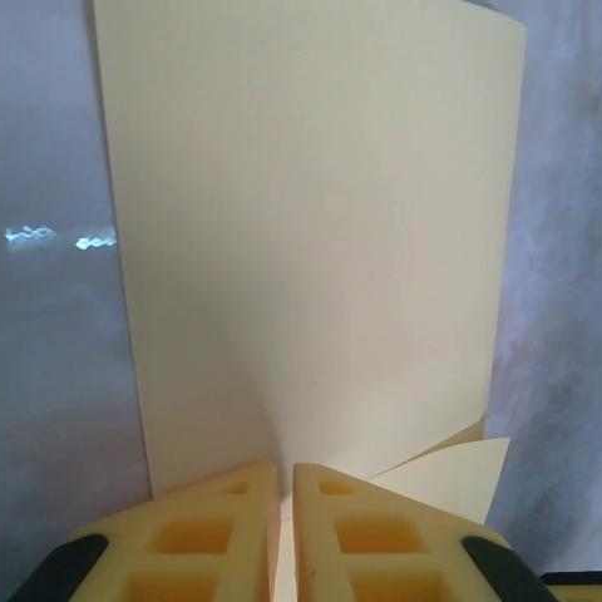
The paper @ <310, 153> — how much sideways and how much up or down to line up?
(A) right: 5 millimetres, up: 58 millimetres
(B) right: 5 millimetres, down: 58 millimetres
(A) right: 5 millimetres, up: 58 millimetres

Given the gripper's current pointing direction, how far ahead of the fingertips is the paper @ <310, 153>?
21 millimetres.

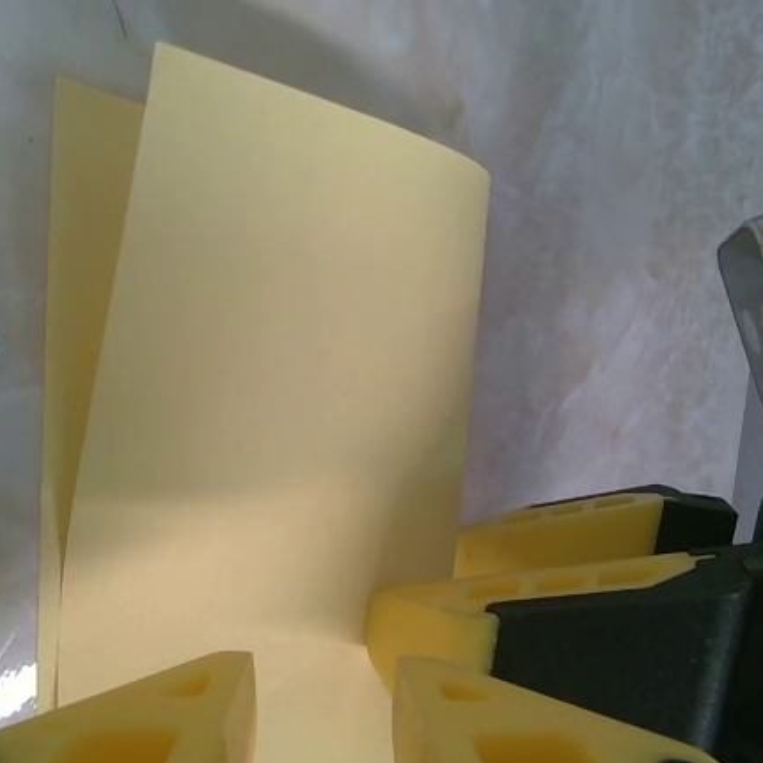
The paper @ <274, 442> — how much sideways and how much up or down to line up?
Left: 10 millimetres, up: 12 millimetres.

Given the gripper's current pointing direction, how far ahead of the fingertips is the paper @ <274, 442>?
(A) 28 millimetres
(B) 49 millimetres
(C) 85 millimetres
(B) 49 millimetres

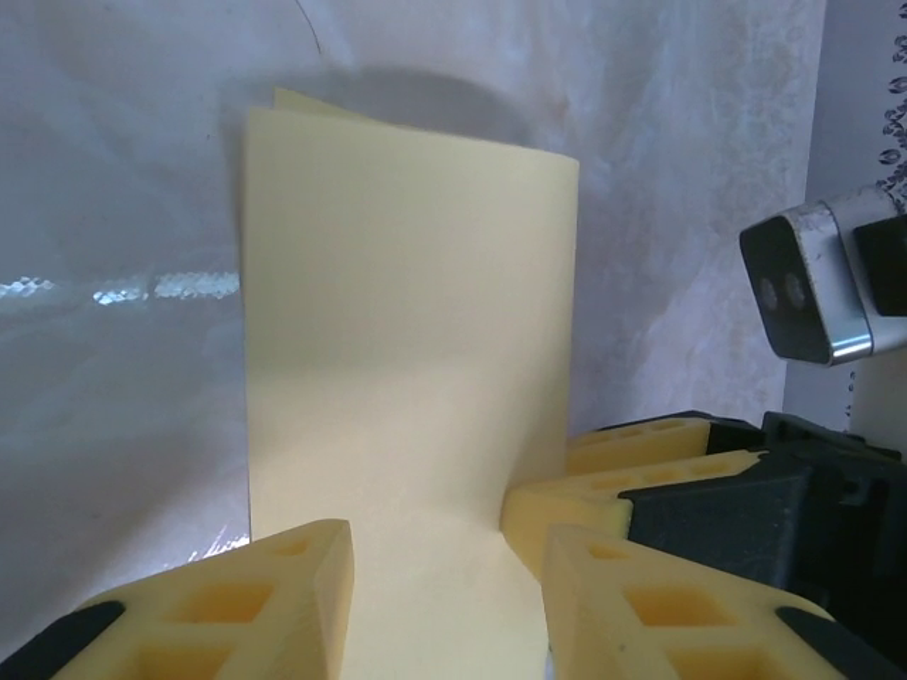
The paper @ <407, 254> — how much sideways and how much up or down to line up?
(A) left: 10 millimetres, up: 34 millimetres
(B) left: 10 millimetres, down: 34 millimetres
(A) left: 10 millimetres, up: 34 millimetres

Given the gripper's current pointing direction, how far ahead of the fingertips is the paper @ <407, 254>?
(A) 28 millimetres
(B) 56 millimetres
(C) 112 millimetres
(B) 56 millimetres

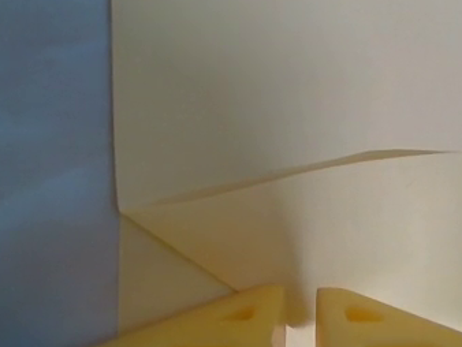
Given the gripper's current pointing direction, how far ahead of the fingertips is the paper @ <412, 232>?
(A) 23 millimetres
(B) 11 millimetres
(A) 23 millimetres

